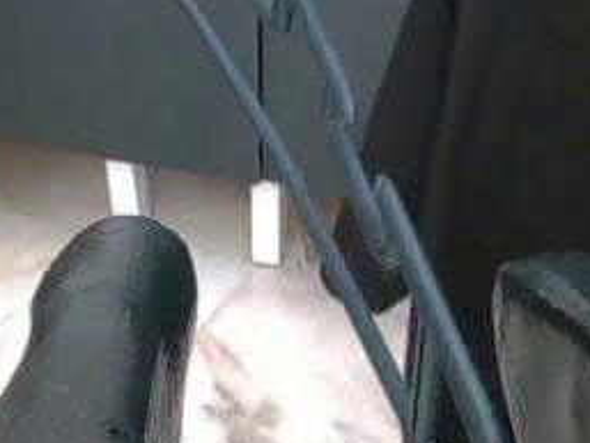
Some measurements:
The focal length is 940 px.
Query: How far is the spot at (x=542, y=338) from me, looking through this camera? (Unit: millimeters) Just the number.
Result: 87
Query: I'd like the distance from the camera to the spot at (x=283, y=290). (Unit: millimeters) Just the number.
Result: 1156
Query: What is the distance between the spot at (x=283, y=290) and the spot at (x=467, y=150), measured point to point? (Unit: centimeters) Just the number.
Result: 71.4
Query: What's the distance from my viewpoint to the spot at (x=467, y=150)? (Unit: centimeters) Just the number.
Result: 45.9
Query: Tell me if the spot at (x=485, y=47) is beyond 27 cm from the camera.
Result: yes
